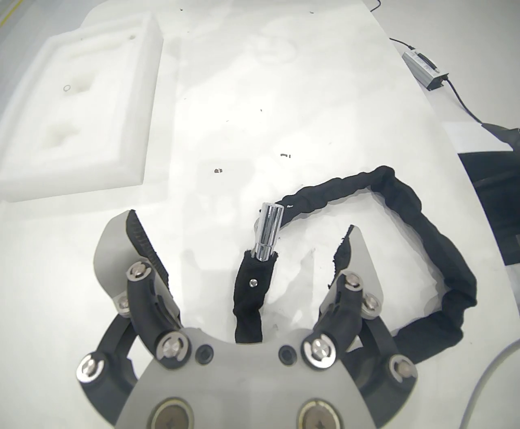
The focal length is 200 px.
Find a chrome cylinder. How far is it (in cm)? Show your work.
Pixel: (268, 231)
Edges: (258, 260), (273, 203)
Size in pixels = sqrt((273 - 258)**2 + (260 - 203)**2) = 59 px
Real size ~ 4.9 cm
Depth = focal length * real size / size in pixels = 200 * 4.9 / 59 = 16.6 cm
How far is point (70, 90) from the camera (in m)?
0.249
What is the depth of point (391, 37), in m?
1.197
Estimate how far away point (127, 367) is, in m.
0.070
